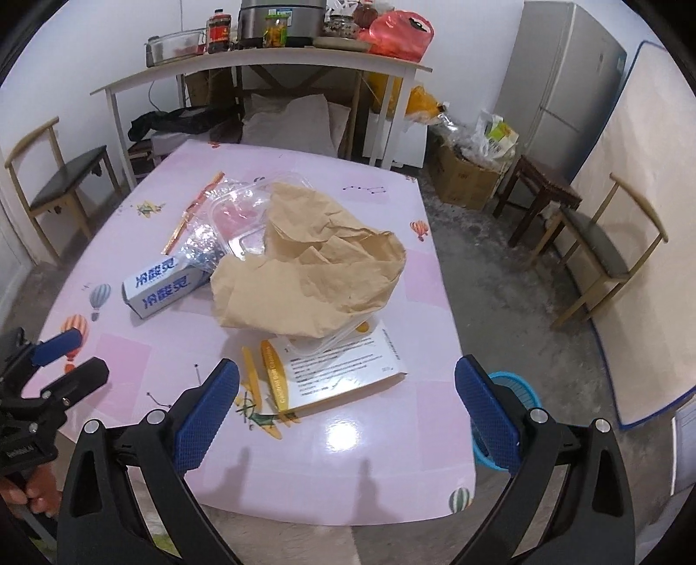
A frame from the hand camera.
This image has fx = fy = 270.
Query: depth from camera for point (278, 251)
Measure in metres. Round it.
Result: ~0.24 metres
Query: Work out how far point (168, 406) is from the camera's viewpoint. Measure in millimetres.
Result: ~207 millimetres
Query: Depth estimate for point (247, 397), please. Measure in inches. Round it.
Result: ~9 inches
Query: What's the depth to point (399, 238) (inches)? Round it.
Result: ~16 inches
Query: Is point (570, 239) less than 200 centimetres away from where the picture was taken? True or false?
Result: true
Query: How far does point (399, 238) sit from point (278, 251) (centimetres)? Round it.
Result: ~22 centimetres
